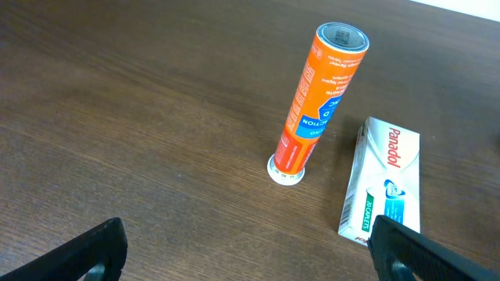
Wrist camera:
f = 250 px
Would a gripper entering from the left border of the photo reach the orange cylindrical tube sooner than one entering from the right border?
no
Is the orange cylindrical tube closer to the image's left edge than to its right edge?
no
